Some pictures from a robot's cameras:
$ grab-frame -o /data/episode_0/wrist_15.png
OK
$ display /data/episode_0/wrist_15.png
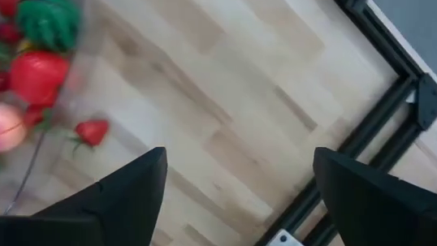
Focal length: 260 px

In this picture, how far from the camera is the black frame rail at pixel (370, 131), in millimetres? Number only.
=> 369
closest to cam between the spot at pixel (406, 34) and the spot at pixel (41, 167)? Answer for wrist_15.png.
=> spot at pixel (41, 167)
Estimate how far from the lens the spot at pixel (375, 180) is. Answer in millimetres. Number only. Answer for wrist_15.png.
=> 76
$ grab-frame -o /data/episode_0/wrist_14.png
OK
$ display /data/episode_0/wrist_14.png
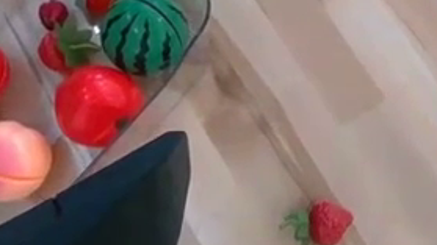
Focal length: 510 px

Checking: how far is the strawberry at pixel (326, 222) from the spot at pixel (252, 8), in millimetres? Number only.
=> 177
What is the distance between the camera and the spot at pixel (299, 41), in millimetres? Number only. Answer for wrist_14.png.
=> 402
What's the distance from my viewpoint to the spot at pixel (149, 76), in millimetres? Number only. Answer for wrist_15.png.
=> 332
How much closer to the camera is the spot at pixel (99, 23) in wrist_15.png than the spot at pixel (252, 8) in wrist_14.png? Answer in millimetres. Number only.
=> 94
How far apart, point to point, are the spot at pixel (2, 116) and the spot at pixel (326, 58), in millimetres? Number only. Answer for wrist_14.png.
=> 249
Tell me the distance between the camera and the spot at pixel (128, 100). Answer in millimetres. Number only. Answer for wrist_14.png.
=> 360
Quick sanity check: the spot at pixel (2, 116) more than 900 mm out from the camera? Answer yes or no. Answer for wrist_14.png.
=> no
